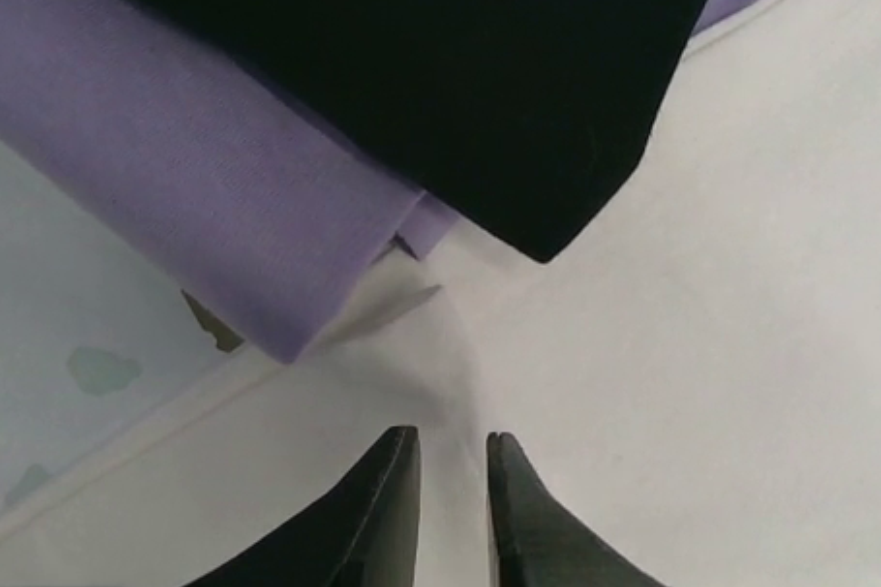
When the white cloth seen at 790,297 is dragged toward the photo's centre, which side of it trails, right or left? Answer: right
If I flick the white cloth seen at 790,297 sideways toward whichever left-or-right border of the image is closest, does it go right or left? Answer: right
